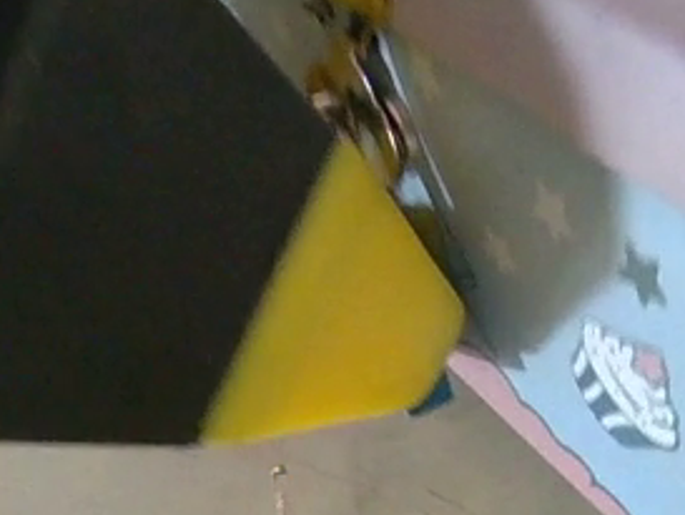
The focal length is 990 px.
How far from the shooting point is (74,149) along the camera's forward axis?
0.09m

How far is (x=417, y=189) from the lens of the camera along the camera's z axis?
0.439ft

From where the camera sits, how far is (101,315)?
0.10 meters

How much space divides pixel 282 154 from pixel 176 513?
0.14 metres

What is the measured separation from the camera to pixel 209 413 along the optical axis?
10.6 cm

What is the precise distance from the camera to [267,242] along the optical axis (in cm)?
10.3

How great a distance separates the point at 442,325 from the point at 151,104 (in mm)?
50

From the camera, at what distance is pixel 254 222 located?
102 millimetres

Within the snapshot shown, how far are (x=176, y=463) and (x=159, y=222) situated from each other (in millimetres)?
138

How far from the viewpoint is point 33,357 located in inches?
3.75

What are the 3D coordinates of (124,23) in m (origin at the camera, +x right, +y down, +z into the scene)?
(-0.020, -0.021, 0.091)

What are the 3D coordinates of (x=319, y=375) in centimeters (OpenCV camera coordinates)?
(-0.3, 1.4, 11.4)

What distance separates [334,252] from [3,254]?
35 mm

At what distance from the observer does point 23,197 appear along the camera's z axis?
0.09 m

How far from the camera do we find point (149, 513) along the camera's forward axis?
0.22 metres

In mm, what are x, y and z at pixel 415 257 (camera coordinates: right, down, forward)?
(9, 0, 119)
